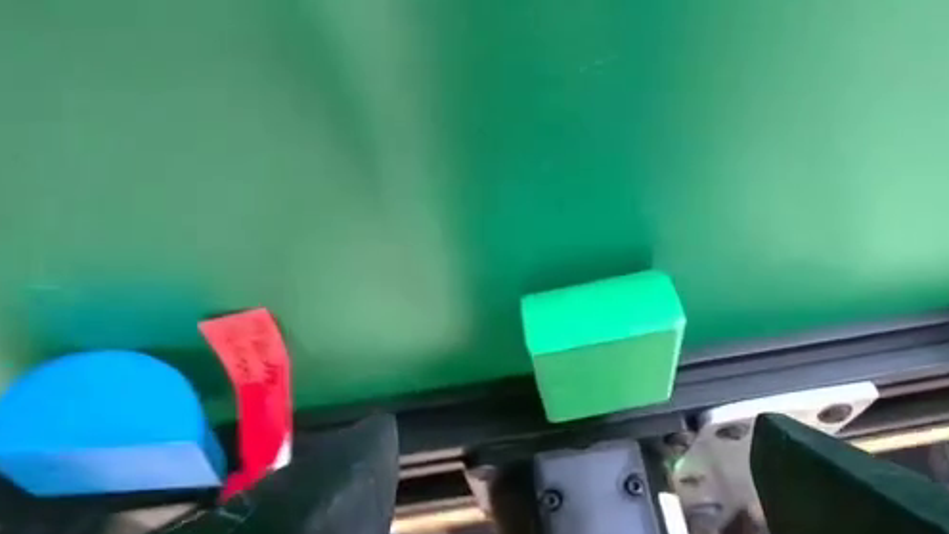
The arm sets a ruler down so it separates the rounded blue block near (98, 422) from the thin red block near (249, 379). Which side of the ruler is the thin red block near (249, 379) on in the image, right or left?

right

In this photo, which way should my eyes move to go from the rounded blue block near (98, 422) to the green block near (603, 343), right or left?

right

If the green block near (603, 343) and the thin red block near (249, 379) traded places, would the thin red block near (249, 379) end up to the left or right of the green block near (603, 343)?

right

